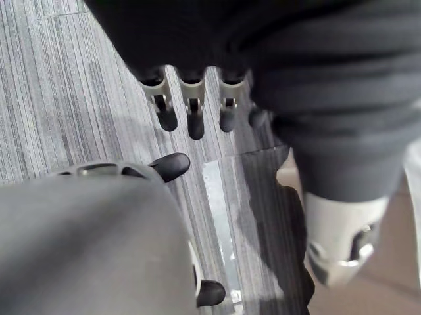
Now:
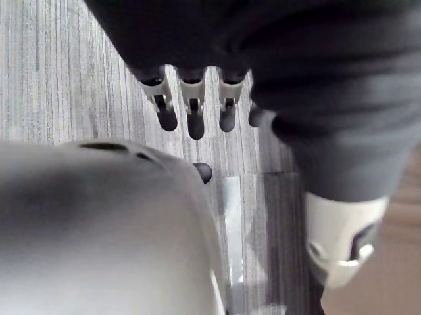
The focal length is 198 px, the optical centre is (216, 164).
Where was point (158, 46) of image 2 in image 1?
on the gripper
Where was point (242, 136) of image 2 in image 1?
hidden
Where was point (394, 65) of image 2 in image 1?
on the gripper
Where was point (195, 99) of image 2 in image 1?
on the gripper
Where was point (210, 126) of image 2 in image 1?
hidden
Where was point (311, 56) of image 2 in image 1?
on the gripper
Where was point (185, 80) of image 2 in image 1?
on the gripper
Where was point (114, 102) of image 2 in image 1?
hidden
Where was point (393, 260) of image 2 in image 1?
out of view
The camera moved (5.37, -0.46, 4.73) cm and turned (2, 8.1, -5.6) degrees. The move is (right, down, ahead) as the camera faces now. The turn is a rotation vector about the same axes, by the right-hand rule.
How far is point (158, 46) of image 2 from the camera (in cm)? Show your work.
In image 1: it moves with the camera, so can't triangulate
Estimated depth: about 6.8 cm
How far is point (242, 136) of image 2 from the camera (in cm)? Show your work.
In image 1: hidden, so can't triangulate
Estimated depth: about 58.1 cm
